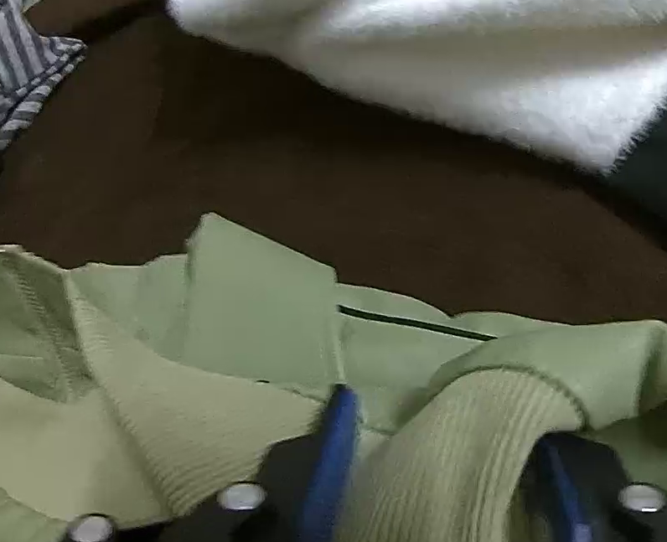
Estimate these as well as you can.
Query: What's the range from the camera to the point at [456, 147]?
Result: 9.3 inches.
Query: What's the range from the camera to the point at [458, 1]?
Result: 6.8 inches.
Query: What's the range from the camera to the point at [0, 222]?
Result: 14.5 inches.
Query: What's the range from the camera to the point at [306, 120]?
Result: 11.1 inches.
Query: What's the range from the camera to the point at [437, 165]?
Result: 9.2 inches.
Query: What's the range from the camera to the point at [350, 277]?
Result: 8.7 inches.
